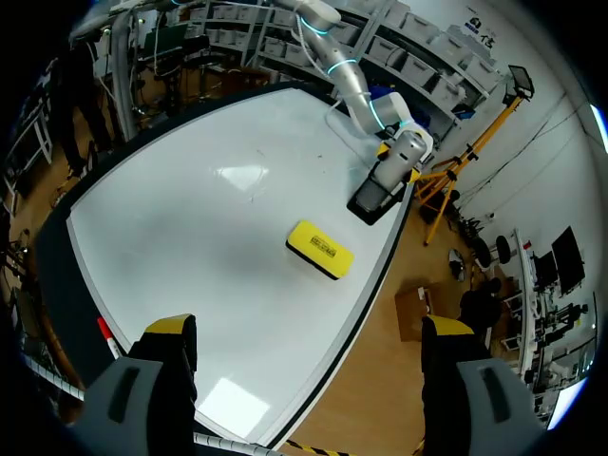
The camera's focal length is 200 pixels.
Find the depth of the point at (386, 150). [meters]

0.309

depth of the point at (279, 320)
[meters]

0.269

Check which of the point at (282, 360) and the point at (434, 275) is farther from the camera.

point at (434, 275)

Looking at this photo, what's the depth of the point at (302, 166) (meters)?

0.435

From where this photo was taken, how far away is the point at (249, 325) (meters)?

0.252

